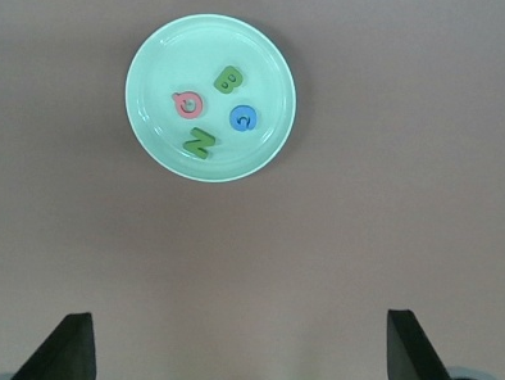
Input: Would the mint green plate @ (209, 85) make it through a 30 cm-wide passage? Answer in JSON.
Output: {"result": true}
